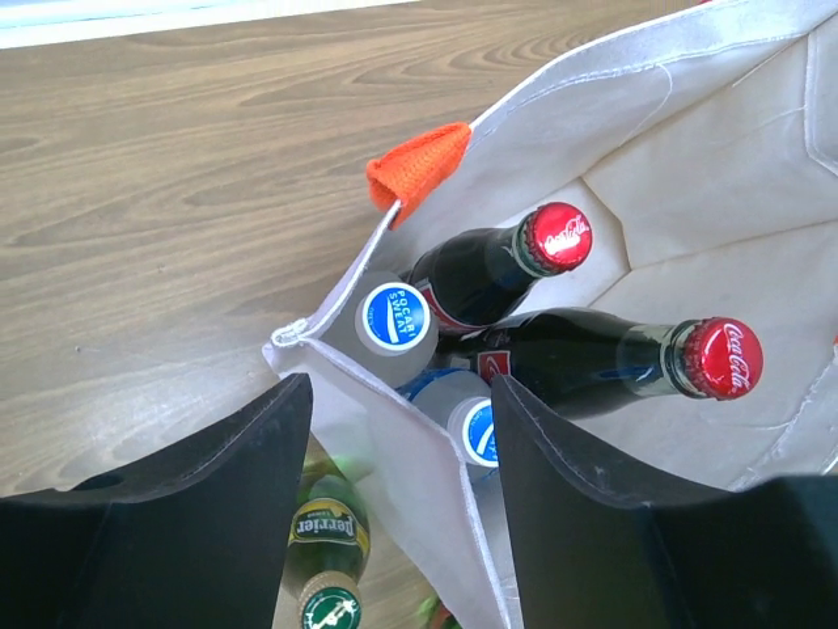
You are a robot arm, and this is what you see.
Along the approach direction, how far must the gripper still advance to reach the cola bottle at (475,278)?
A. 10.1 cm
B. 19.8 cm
A. 10.1 cm
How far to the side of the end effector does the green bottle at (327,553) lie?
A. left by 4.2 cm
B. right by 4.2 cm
A. left by 4.2 cm
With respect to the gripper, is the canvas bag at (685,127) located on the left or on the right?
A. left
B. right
B. right
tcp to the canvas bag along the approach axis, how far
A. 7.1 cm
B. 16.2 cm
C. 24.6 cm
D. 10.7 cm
C. 24.6 cm
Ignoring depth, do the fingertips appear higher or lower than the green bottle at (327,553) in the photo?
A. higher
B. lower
A. higher
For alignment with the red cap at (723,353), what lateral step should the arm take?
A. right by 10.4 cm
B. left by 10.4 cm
A. right by 10.4 cm
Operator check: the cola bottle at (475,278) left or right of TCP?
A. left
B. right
B. right
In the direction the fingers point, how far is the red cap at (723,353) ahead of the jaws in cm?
1.7 cm.
